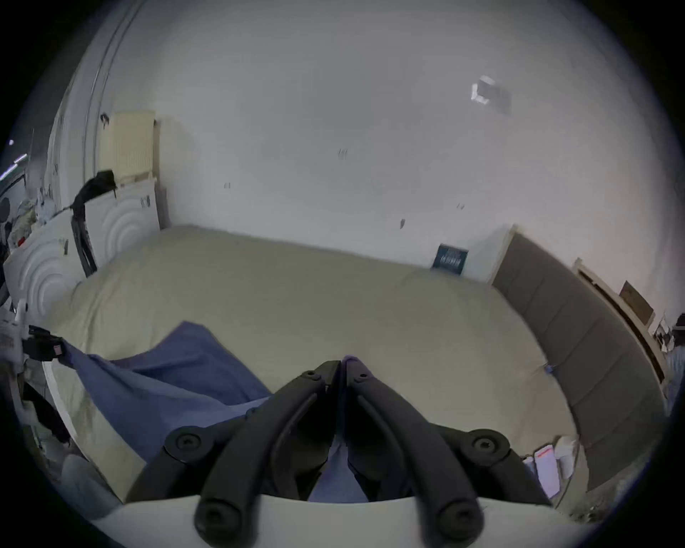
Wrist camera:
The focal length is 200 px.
**Question:** From the spot at pixel column 192, row 356, how far is the spot at pixel column 226, row 215 (cm)?
**Answer:** about 93.8 centimetres

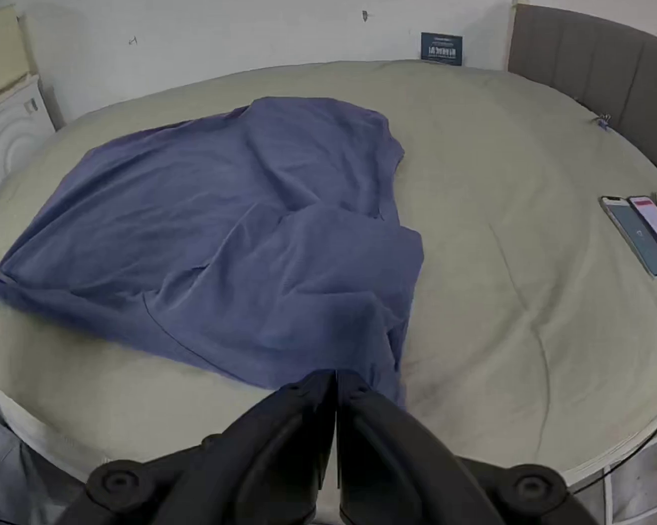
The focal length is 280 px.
**Question:** From the spot at pixel column 193, row 436, how far is the spot at pixel column 143, row 262 (cm)?
**Answer:** about 17.6 centimetres

